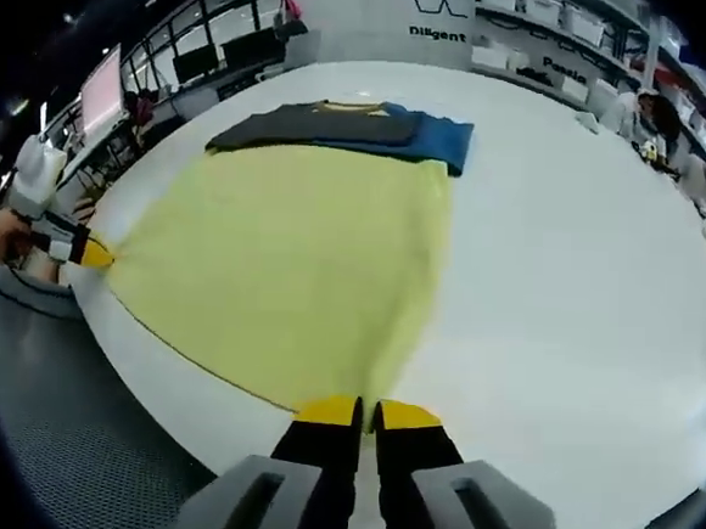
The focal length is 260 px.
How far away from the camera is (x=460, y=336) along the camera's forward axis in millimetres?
133

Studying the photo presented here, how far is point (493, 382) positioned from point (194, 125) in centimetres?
72.7

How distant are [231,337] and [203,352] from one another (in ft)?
0.077

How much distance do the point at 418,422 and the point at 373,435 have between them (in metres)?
0.036

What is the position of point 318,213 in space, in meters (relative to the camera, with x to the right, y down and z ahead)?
(-0.028, -0.041, 0.201)

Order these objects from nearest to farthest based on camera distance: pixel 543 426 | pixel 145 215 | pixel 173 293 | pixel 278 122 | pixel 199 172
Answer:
pixel 543 426
pixel 173 293
pixel 145 215
pixel 199 172
pixel 278 122

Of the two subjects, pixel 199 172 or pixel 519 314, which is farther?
pixel 199 172

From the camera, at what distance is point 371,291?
0.503 feet

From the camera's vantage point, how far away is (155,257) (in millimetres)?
195

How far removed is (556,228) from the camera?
7.15 inches

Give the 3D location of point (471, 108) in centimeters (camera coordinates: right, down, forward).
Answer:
(21.4, -29.2, 37.4)

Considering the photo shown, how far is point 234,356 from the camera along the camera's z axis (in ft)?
0.440

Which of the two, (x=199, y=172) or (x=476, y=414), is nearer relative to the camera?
(x=476, y=414)

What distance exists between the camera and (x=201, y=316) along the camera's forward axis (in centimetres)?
15.3

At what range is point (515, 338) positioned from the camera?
0.128m

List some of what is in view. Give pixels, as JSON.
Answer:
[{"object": "monitor", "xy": [101, 89]}]

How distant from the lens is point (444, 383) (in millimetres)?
118

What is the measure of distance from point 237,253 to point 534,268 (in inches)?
8.87
